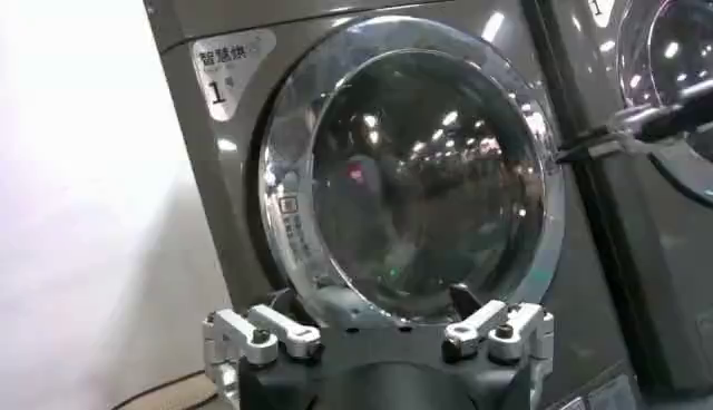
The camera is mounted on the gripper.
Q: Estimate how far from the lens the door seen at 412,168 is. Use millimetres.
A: 609
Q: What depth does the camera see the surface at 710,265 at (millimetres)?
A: 729
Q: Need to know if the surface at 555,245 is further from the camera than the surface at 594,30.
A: No
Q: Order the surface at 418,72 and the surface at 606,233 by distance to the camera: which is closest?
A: surface at 418,72
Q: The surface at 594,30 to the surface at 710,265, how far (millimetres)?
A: 529
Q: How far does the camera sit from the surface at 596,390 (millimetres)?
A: 635
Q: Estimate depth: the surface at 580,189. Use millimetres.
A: 720
